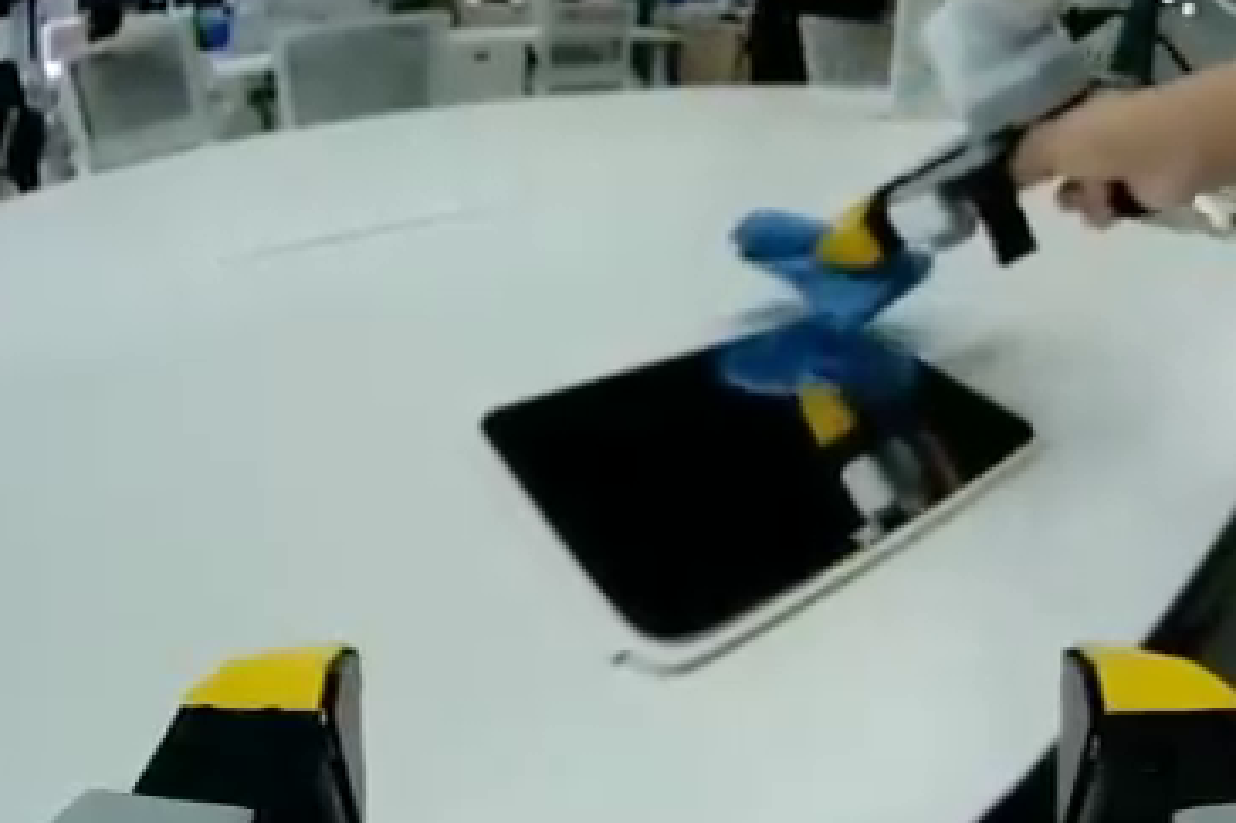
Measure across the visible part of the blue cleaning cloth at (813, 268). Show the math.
Actual size ≈ 9.8 cm
Edges: (737, 244), (901, 297)
Size in the image = √((901 − 737)² + (297 − 244)²) = 172 px
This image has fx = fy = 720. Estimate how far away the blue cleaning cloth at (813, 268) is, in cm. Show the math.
Distance = focal length × actual size / size in the image = 720 × 9.8 / 172 = 41.0 cm
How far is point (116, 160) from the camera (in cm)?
157.7
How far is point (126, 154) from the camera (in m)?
1.58
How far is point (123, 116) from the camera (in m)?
1.54
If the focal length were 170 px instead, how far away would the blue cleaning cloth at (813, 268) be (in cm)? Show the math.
Distance = focal length × actual size / size in the image = 170 × 9.8 / 172 = 9.7 cm
